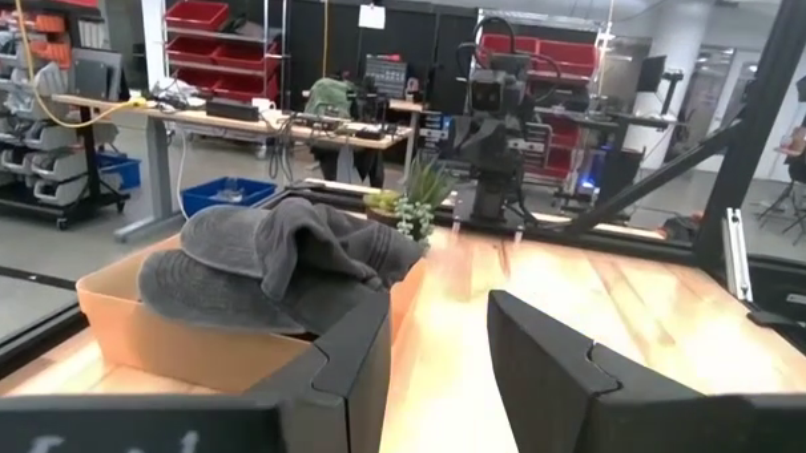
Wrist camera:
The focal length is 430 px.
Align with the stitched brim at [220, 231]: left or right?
Left, I think.
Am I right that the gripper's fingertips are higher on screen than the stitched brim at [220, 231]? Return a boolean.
False.
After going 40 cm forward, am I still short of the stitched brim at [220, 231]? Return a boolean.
false
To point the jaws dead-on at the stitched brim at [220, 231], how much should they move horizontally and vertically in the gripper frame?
It's 14.7 cm left and 4.9 cm down in the gripper's frame.
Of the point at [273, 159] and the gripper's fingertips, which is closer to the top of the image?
The point at [273, 159] is closer to the top edge than the gripper's fingertips.
